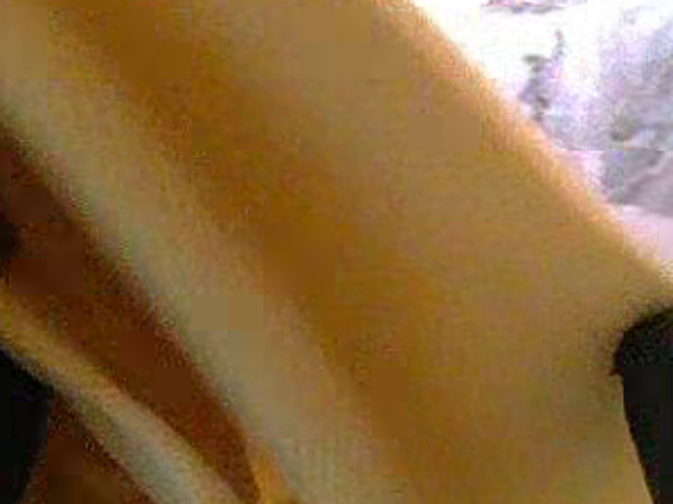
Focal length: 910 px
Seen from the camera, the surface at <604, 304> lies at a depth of 9.0 centimeters.
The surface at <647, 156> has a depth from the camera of 115.8 centimeters.
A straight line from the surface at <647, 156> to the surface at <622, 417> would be 112.7 centimeters long.
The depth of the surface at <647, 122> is 120.1 centimeters.
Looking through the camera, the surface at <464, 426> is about 9.5 centimeters away.
